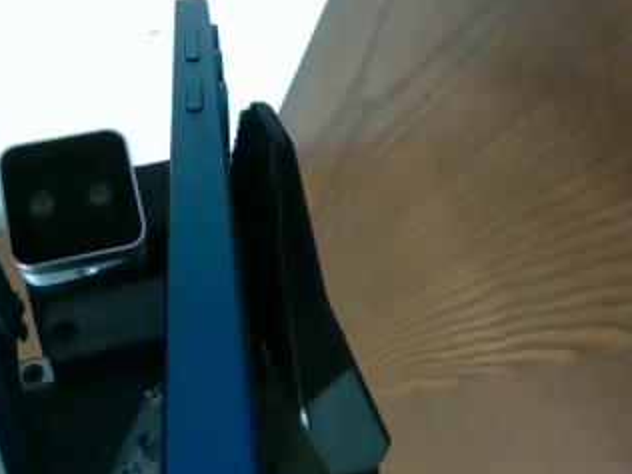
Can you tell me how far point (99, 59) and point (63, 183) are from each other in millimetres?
399

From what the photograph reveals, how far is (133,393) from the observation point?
15.7cm

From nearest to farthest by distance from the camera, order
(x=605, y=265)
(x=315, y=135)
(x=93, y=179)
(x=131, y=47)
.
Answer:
(x=93, y=179)
(x=605, y=265)
(x=131, y=47)
(x=315, y=135)

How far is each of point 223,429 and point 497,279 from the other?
0.446 m

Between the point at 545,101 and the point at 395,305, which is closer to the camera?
the point at 545,101

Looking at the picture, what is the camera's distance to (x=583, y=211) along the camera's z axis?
39.9 cm

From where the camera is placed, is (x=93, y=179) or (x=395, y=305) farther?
(x=395, y=305)

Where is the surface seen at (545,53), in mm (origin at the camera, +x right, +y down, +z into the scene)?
(126, -104, 389)

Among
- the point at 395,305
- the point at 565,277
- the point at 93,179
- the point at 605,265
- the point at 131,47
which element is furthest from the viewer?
the point at 395,305

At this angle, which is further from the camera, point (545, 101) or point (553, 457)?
point (553, 457)

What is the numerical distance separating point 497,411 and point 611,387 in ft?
0.432

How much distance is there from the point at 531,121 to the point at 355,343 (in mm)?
412

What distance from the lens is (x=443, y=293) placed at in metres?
0.563

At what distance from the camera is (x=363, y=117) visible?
60.7 cm

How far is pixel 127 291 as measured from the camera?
177 mm

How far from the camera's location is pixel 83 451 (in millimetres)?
143

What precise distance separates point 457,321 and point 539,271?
121 millimetres

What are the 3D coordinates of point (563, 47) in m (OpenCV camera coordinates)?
(0.132, -0.104, 0.378)

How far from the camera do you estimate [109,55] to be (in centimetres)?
54.8

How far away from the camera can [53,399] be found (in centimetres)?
15.2

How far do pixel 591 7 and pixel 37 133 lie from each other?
0.505 m

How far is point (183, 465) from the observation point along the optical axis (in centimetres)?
6.3

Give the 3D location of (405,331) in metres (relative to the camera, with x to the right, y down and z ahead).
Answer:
(0.081, 0.089, 0.649)
